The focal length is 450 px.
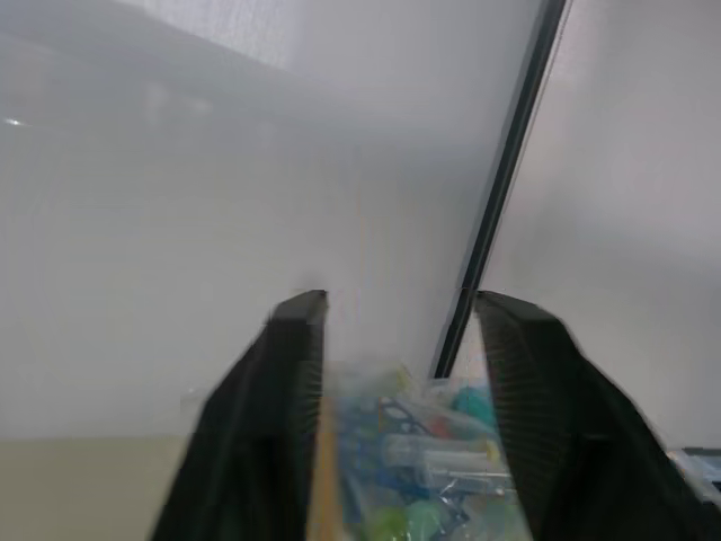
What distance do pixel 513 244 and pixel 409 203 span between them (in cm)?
23.6

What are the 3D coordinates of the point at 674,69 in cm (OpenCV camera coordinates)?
(55.0, -35.8, 78.3)

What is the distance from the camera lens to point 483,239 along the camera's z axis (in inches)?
33.72

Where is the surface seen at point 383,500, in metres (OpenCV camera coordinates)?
(0.019, 0.200, 0.390)

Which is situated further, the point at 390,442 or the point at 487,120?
the point at 487,120

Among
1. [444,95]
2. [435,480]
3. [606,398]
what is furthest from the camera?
[444,95]

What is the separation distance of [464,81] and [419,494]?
64.9 centimetres

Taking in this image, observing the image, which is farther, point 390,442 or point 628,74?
point 628,74

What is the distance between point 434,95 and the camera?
2.432 feet

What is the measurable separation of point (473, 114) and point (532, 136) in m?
0.12

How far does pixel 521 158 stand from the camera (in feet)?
2.70

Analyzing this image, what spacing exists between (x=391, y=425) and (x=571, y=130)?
63.6cm

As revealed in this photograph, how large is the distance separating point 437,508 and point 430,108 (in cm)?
59.8

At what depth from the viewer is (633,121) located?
79.8 centimetres

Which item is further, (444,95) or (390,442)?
(444,95)

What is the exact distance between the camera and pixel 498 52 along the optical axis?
77.4 centimetres

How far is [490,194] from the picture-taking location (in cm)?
84.3

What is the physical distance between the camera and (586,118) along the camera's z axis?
0.80 metres

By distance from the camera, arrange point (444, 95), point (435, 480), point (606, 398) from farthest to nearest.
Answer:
point (444, 95) → point (435, 480) → point (606, 398)

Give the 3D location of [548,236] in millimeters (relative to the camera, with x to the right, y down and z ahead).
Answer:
(358, -70, 860)

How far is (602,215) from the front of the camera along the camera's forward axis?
84.4 centimetres

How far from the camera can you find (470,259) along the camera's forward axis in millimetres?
876

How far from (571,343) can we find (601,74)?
2.886 feet
